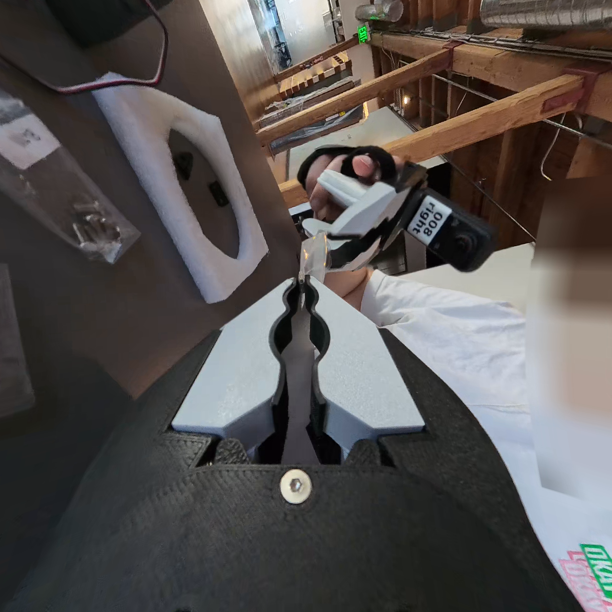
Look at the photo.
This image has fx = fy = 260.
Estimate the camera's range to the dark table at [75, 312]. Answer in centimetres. I'd estimate 9.0 centimetres.
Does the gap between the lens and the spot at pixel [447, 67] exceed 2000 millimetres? yes
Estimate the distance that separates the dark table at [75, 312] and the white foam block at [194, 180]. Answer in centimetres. Looks like 13.2 centimetres.
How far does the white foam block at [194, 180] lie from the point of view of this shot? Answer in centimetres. Somewhere near 18.5 centimetres.
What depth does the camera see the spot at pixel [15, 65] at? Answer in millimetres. Somewhere near 88 millimetres.
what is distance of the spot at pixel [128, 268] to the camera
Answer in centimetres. 11.4 centimetres, roughly.
